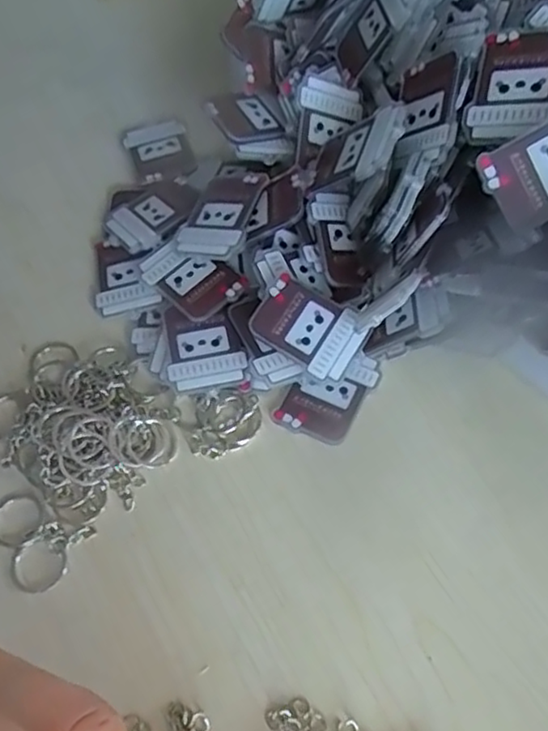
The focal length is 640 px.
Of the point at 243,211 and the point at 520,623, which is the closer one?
the point at 520,623

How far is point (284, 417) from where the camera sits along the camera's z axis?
1.021 feet

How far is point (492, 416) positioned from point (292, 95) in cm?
19.1

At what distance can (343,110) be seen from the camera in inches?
13.83

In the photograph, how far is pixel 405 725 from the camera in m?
0.25

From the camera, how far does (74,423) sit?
0.992 feet

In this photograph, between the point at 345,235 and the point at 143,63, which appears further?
the point at 143,63

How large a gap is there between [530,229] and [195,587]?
21.0cm

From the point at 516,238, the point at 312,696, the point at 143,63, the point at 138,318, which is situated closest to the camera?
the point at 312,696

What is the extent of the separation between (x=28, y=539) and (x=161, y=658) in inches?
3.16

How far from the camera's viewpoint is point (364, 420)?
0.31 metres

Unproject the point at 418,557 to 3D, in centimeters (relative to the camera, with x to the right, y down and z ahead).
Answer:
(6.3, 8.4, 27.7)

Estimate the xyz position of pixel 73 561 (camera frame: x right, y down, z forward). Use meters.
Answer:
(-0.089, 0.087, 0.281)

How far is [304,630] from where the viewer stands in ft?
0.87

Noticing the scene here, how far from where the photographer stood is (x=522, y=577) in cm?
27.3

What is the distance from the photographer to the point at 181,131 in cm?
40.1

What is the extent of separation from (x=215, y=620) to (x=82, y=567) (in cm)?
6.4

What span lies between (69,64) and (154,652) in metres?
1.40

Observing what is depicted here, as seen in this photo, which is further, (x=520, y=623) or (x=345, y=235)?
(x=345, y=235)

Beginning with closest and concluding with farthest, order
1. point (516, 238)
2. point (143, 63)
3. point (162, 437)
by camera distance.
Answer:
point (516, 238)
point (162, 437)
point (143, 63)

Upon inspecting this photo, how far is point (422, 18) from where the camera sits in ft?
1.09

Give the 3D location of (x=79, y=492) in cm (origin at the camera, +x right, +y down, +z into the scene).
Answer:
(-9.0, 5.9, 29.3)

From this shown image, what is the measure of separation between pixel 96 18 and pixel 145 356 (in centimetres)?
120.7
